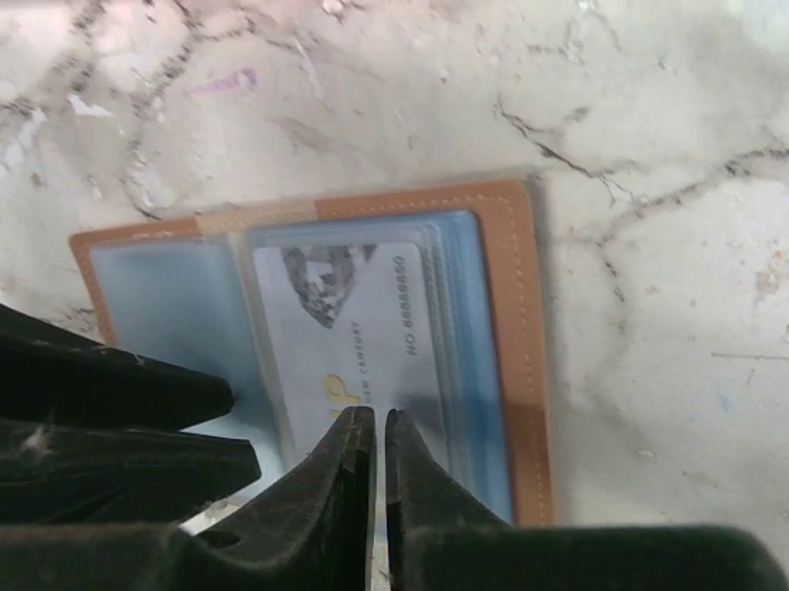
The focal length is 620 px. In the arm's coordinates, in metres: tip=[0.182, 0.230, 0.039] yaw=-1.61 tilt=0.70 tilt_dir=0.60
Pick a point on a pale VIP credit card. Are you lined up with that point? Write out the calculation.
Pale VIP credit card: pixel (341, 291)
Going straight down, the gripper lands at: (420, 389)
Offset right in the picture ~ -0.023 m
Offset up in the picture ~ 0.024 m
Picture right, in the arm's axes = (cos(yaw), sin(yaw)) = (cos(-1.61), sin(-1.61)) = (-0.039, -0.999)
Picture up, in the arm's axes = (-sin(yaw), cos(yaw)) = (0.999, -0.039)
Move = offset right * picture right + offset up * picture up = -0.023 * (-0.039, -0.999) + 0.024 * (0.999, -0.039) = (0.025, 0.022) m
Goal = tip + move = (0.182, 0.230) + (0.025, 0.022) = (0.207, 0.252) m
Distance to move = sqrt(0.025**2 + 0.022**2) = 0.033 m
Lined up (within 0.02 m)? 0.033 >= 0.02, so no
